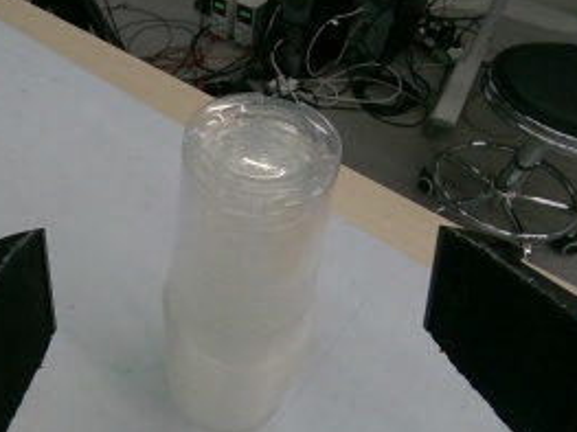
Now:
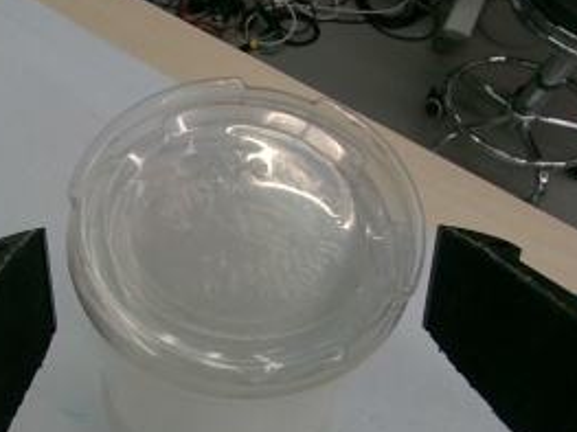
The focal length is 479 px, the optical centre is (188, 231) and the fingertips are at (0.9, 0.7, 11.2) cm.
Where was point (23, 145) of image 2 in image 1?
[84, 178]
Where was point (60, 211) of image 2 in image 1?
[114, 226]
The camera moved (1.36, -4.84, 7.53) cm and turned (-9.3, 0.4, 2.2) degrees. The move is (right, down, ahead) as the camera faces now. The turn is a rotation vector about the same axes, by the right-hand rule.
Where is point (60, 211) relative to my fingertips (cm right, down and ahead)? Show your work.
Same point in image 1: (114, 226)
Lens distortion: small
With the camera's turn undone = (114, 226) rotated by (9.3, -0.4, -2.2) degrees = (108, 150)
Parallax in y = 150 - 211 = -61 px
Pixels from centre = 150 - 231 = -81 px
Depth = (focal length * move down - pixels from centre * move ahead) / parallax = (479 * (-4.84) - (-81) * 7.53) / (-61) = (-2318.36 - (-609.93)) / (-61) = -1708.43 / (-61) = 28.0 cm
Right of the camera = (x - centre x) * depth / focal length = (60 - 188) * 28.0 / 479 = -7.5 cm
Down from the camera = (y - centre y) * depth / focal length = (211 - 231) * 28.0 / 479 = -1.2 cm
From the fingertips = (right, down, depth) - fingertips = (-7.5, -1.2, 28.0) - (0.9, 0.7, 11.2) = (-8.4, -1.9, 16.8) cm
Between the fingers? no
